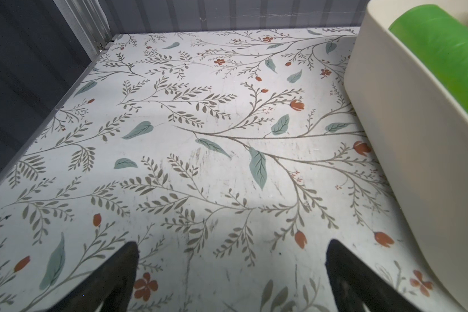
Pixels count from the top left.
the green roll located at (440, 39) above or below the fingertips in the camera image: above
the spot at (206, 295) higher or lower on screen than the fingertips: lower
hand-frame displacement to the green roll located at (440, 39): 5.9 inches right / 3.5 inches up / 3.5 inches forward
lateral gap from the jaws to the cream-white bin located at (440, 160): 4.5 inches right
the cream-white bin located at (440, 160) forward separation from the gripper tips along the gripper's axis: 1.0 inches
